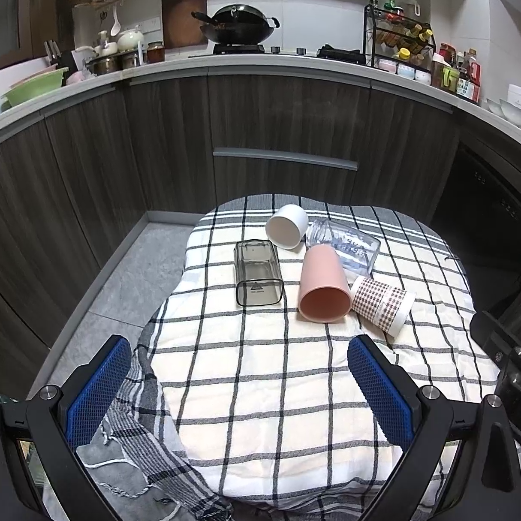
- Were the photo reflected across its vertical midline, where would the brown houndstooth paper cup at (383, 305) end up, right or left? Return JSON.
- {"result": "left"}
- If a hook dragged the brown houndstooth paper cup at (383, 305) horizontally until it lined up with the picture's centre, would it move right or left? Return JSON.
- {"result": "left"}
